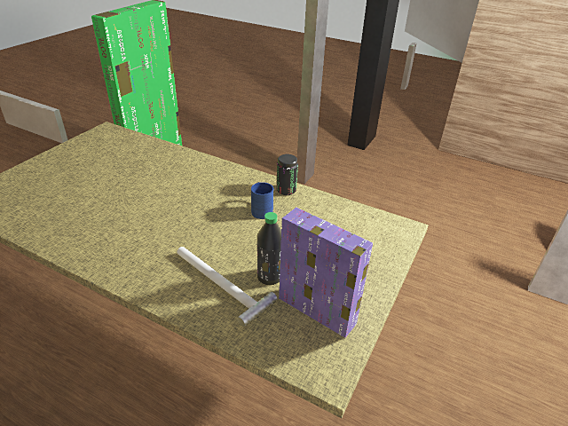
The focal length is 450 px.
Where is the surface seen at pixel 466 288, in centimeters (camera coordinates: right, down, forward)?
(89.0, 37.0, 217.3)

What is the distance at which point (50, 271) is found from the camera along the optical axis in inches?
85.62

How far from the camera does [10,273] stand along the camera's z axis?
2152 millimetres

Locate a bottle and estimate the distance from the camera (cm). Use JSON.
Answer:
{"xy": [269, 250], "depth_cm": 108.3}

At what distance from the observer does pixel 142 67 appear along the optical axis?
7.819 feet

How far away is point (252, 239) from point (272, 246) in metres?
0.233

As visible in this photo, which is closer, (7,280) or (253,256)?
(253,256)

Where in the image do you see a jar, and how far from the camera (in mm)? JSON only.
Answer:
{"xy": [287, 174], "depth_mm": 1427}

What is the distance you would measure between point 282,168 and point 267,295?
1.572 ft

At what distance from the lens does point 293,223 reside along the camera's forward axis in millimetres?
952

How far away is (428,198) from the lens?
2786 millimetres

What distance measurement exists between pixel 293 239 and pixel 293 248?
2.5 centimetres

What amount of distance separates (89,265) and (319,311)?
2.056 ft

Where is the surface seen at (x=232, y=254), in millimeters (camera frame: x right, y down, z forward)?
(-143, 115, 1245)

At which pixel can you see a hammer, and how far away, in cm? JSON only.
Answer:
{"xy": [231, 288], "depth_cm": 110.8}

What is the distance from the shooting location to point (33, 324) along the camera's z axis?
75.52 inches

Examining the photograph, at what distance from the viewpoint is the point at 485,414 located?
5.450ft

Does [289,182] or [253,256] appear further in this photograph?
[289,182]

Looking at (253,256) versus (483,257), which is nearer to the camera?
(253,256)

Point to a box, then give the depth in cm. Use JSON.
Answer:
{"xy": [322, 270], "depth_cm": 96.5}

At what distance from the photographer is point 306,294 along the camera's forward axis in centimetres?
104.0
